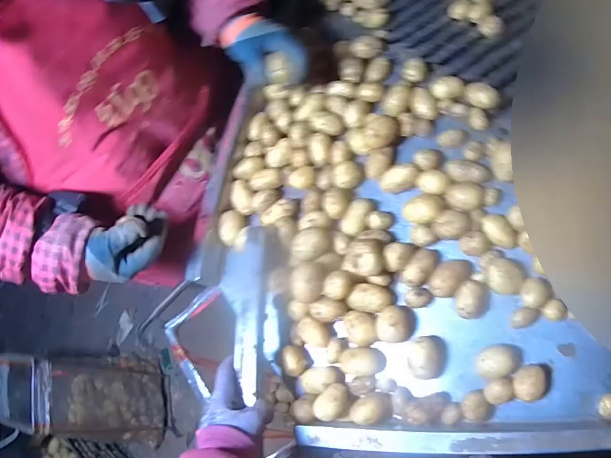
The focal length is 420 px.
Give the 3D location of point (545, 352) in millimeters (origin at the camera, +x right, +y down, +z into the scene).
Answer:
(272, 138, 409)

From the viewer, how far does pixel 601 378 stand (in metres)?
0.37

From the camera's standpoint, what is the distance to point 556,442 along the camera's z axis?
1.077 ft

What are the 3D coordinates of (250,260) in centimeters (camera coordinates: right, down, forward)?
(-6.8, 3.7, 52.2)

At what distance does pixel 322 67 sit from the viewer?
25.82 inches

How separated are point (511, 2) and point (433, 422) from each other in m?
0.66

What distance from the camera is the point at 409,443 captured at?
0.40 metres

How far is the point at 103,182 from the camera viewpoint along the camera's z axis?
0.56 metres

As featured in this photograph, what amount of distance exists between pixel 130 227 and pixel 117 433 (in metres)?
1.23

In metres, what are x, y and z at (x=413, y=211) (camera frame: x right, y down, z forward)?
(0.130, -0.023, 0.502)

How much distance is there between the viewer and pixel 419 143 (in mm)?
550

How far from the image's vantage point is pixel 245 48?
1.786 feet

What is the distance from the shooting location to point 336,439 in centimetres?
43.4

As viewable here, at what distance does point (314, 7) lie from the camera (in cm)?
70.8

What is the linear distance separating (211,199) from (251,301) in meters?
0.19
